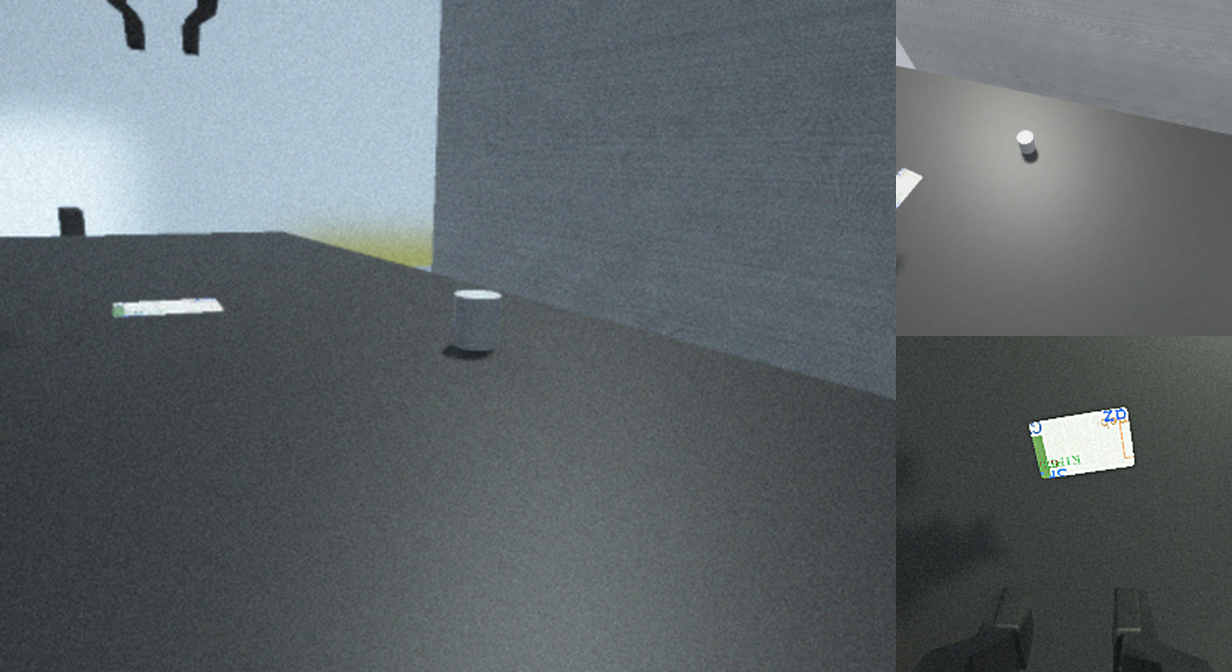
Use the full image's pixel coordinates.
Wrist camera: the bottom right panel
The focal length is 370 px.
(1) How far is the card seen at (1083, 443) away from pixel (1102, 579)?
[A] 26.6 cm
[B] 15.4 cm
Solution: [B] 15.4 cm
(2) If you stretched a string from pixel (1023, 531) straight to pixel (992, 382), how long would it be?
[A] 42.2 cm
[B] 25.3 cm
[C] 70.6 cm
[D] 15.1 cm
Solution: [D] 15.1 cm
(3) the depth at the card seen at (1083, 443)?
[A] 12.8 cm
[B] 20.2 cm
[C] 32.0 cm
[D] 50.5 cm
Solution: [C] 32.0 cm
